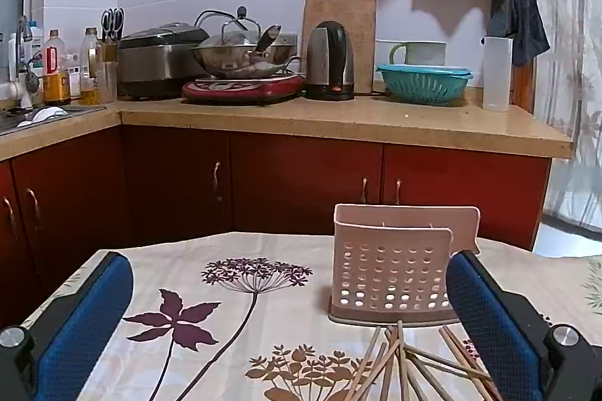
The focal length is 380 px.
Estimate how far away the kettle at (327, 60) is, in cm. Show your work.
Actual size ≈ 14.1 cm
Opposite edges: (305, 60), (353, 60)
Size in pixels = 353 - 305 = 48 px
Depth = focal length * actual size / size in pixels = 380 * 14.1 / 48 = 111.6 cm
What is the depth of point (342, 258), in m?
0.435
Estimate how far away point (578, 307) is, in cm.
41.2
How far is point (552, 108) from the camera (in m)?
1.267
